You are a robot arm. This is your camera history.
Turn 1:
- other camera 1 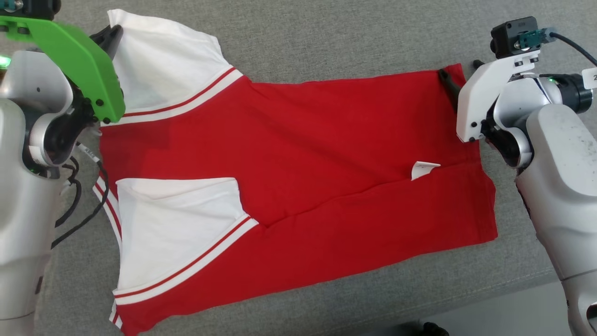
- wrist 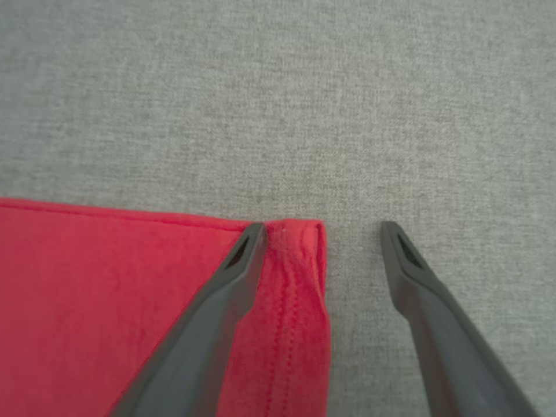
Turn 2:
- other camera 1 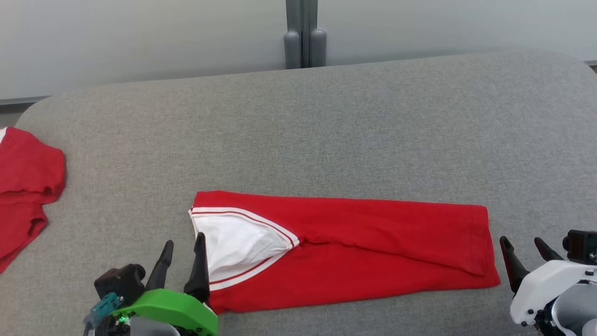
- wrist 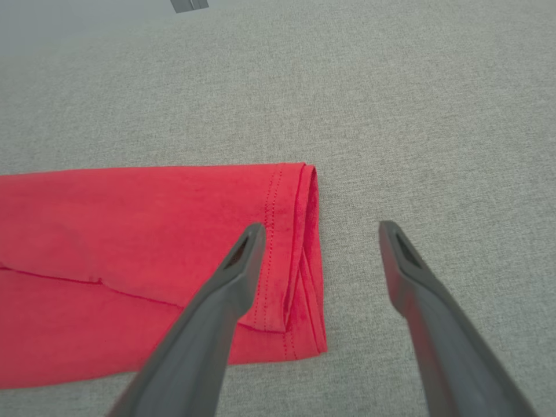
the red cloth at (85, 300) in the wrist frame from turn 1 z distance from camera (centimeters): 10
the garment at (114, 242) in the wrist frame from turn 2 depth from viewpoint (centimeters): 19
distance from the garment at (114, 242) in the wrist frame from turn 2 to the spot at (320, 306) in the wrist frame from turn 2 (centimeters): 13
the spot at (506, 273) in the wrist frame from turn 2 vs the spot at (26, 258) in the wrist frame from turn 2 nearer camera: spot at (506, 273) in the wrist frame from turn 2
